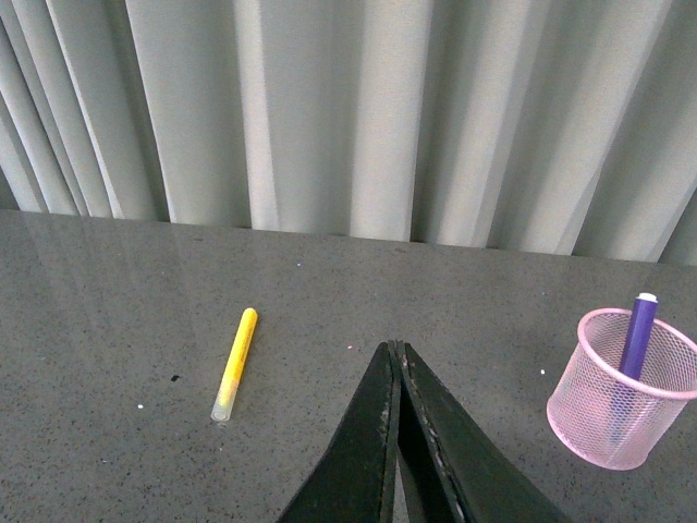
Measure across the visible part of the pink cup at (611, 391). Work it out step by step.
Real size ≈ 12.7 cm
Opposite edges: (566, 447), (667, 324)
Size in the image = √((667 − 566)² + (447 − 324)²) = 159 px
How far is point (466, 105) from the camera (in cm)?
52.9
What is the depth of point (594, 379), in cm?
31.7
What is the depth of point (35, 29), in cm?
48.7
